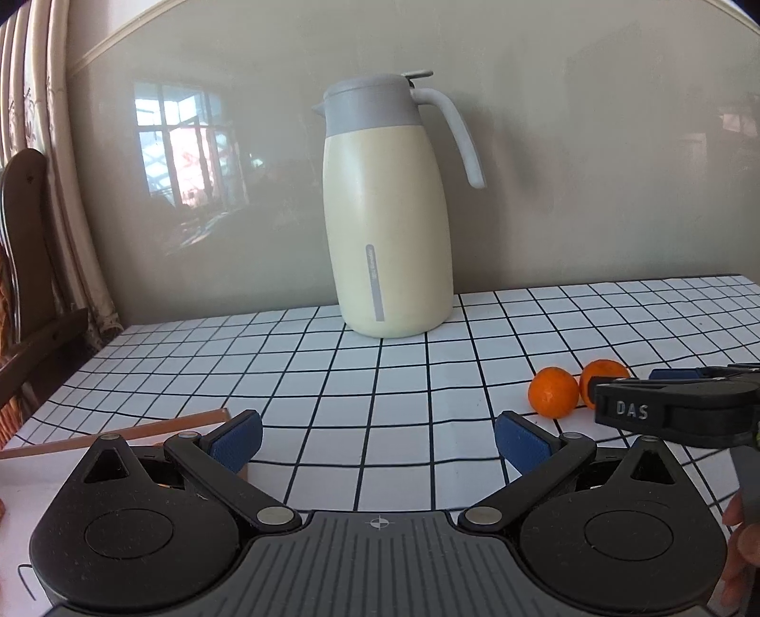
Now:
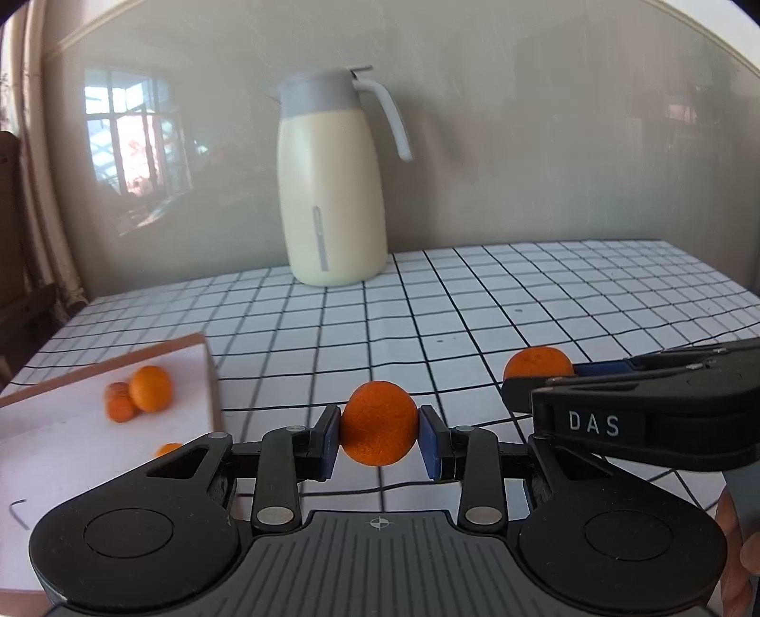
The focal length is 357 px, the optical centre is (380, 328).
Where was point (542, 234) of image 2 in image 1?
[620, 271]
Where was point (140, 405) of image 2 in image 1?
hidden
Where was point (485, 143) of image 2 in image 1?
[561, 166]
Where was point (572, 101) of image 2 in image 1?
[649, 118]
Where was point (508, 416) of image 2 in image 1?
hidden
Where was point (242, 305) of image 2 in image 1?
[283, 354]
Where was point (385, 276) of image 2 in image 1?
[450, 324]
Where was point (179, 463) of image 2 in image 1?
on the gripper
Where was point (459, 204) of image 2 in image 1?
[533, 237]
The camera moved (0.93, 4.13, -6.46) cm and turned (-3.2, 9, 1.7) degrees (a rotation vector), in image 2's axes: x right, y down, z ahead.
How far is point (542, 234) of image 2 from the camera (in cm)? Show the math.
In image 1: (620, 271)
Lens distortion: too large to triangulate
Estimated depth ≈ 57.0 cm
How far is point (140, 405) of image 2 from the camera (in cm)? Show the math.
In image 1: hidden, so can't triangulate
Estimated depth ≈ 23.8 cm
